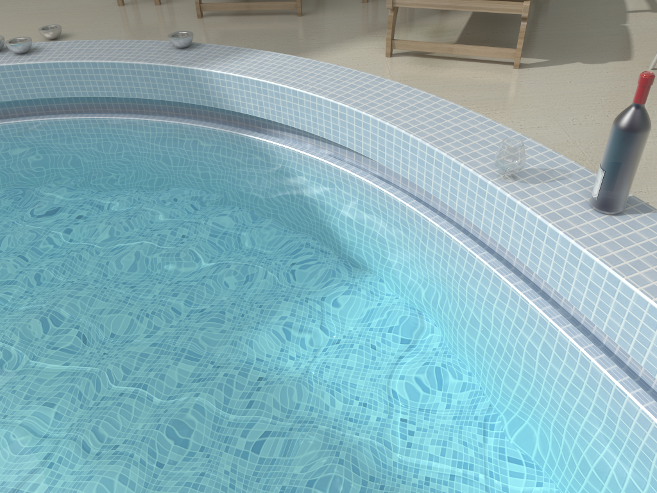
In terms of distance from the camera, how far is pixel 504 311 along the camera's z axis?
6.37 feet

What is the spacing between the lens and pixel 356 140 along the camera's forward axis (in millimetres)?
2553

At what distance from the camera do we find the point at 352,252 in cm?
222

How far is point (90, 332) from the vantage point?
1937 millimetres

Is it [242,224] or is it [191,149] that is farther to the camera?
[191,149]

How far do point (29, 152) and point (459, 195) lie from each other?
2.26 metres

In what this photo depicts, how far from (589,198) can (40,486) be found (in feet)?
5.93

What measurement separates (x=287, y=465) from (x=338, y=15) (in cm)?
316

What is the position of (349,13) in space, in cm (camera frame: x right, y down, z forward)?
(14, -157, 385)

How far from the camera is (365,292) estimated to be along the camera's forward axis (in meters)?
2.04

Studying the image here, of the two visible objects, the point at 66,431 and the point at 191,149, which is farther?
the point at 191,149

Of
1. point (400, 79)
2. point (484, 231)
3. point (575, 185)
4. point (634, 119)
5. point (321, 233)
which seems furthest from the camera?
point (400, 79)

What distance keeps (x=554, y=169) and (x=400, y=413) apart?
1029 millimetres

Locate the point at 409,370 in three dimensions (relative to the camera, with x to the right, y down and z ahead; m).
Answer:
(0.25, 0.38, 1.75)

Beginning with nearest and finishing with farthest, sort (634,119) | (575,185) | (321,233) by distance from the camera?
(634,119), (575,185), (321,233)

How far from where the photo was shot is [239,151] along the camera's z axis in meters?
2.91

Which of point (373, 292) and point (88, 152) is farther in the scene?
point (88, 152)

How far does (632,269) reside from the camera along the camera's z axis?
1576mm

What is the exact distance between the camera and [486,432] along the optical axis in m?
1.57

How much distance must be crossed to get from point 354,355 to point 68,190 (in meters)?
1.67

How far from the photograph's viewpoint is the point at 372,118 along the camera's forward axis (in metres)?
2.41

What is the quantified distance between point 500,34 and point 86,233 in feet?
8.44

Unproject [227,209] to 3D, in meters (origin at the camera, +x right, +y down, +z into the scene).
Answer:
(-0.44, -0.16, 2.49)
